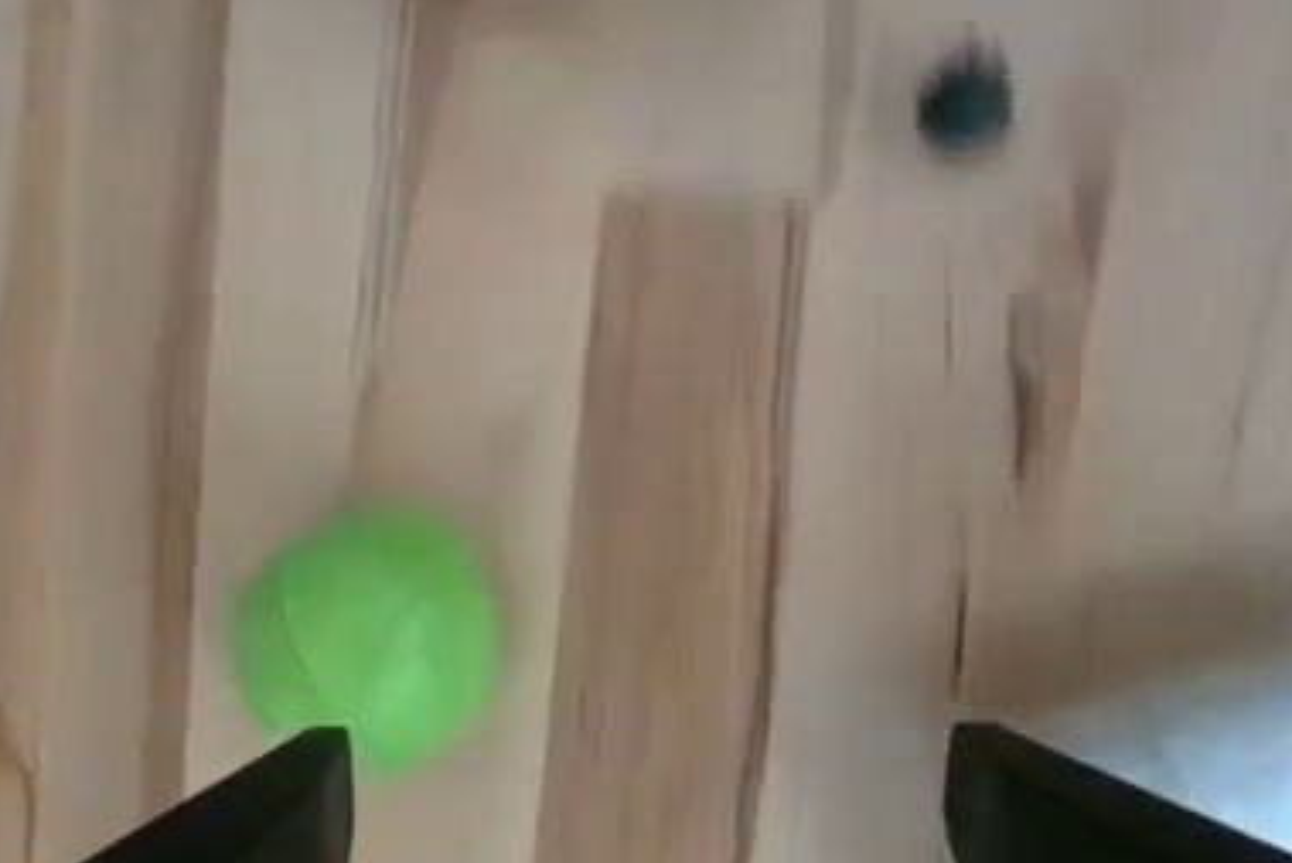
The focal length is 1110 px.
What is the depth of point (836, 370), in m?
0.200
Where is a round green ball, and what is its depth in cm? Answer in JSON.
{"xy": [366, 619], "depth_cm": 19.4}
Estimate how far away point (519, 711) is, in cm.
22.9
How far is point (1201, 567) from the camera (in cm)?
18.3
